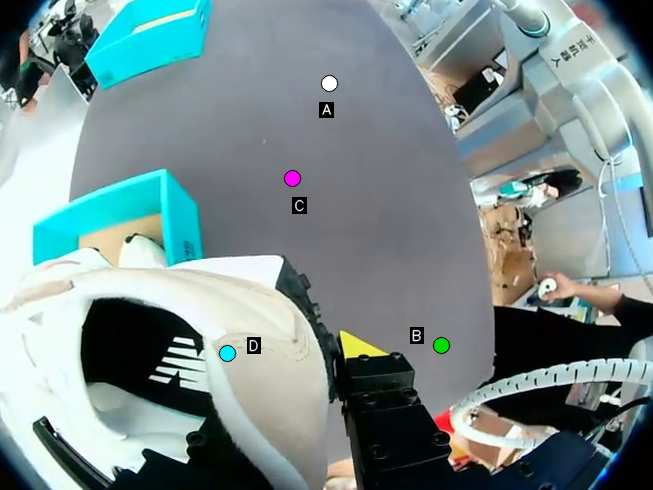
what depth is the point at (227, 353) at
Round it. 5 cm, roughly.
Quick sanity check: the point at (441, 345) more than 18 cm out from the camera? Yep.
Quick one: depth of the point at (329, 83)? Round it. Depth: 45 cm.
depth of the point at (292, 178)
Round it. It's roughly 40 cm from the lens.
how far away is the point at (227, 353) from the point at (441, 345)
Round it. They're about 53 cm apart.
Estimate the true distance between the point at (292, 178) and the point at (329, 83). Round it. They're about 27 cm apart.
